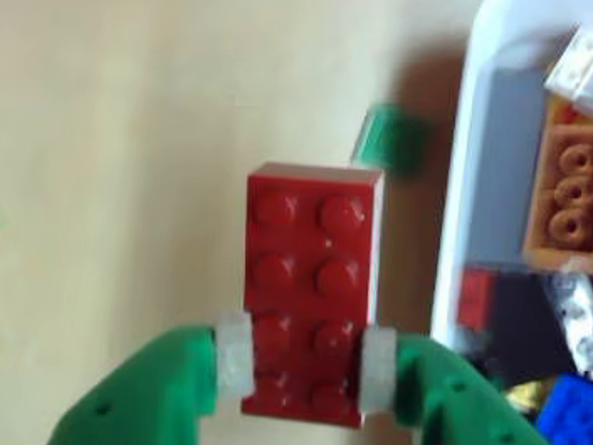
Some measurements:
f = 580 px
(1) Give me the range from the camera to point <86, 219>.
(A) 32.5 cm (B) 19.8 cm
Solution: B
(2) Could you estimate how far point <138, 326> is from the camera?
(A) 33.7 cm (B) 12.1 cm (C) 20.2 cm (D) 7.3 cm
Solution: C
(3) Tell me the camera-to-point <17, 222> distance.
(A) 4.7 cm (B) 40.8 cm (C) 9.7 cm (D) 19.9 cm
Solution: D
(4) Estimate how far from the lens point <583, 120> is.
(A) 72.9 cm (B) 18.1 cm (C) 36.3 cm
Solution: B
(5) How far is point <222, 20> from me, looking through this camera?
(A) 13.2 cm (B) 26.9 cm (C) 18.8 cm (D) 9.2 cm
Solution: C
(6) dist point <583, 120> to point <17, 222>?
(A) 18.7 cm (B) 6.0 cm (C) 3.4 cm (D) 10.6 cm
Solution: A
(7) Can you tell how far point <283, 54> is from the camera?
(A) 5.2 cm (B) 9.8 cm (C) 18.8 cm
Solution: C
